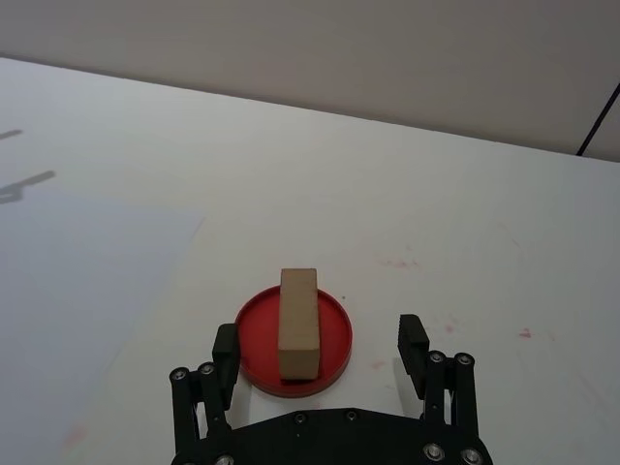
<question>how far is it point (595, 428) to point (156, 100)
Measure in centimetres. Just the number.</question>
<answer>43.6</answer>
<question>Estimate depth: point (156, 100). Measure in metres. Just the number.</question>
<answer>0.397</answer>
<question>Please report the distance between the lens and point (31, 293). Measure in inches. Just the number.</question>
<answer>8.9</answer>
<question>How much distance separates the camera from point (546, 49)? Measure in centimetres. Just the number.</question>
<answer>31.4</answer>
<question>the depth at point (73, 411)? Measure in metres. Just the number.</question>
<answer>0.179</answer>
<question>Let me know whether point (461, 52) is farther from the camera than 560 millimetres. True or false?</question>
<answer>False</answer>
